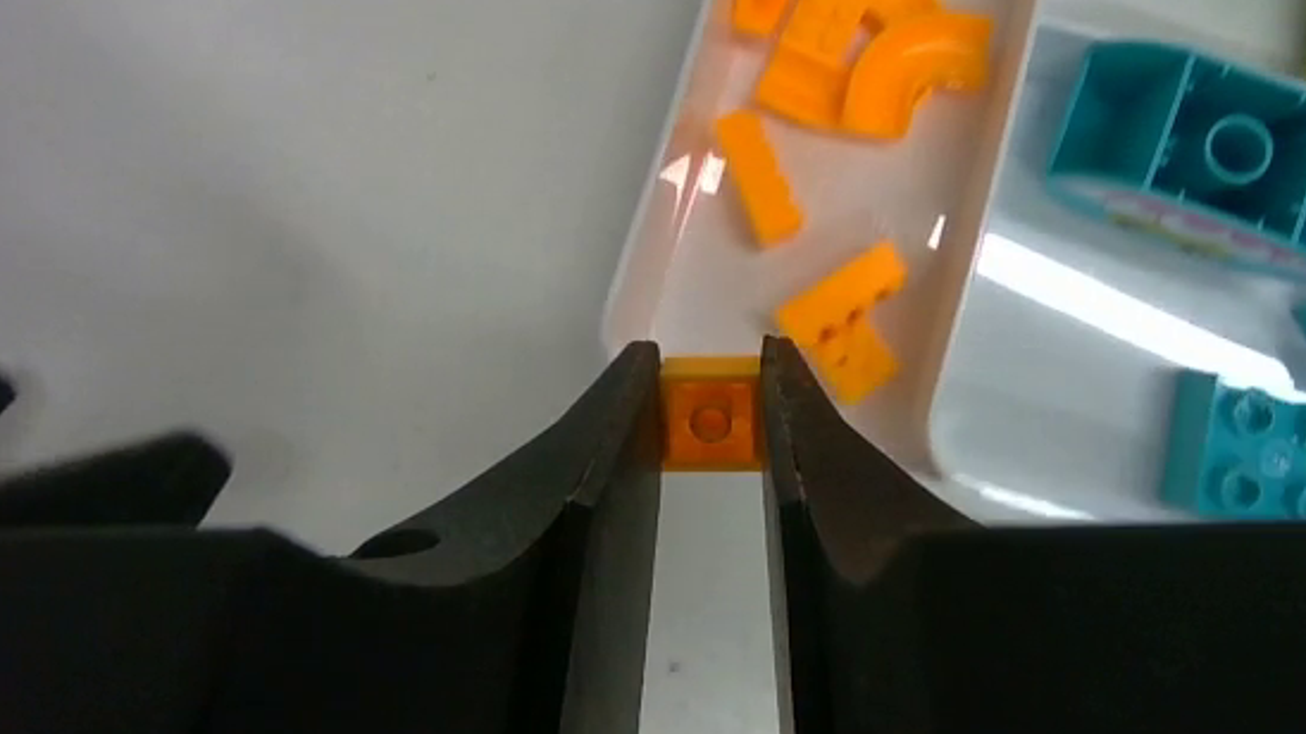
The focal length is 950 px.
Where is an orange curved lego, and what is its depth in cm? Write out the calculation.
Position in the image: (923, 53)
Endpoints: (843, 115), (991, 19)
Size in pixels = √((991 - 843)² + (115 - 19)²) = 176 px
Physical size ≈ 4.3 cm
Depth = focal length · physical size / size in pixels = 950 · 4.3 / 176 = 23.2 cm
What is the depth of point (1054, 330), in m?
0.225
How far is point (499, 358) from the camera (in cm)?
23.9
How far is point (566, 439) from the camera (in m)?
0.103
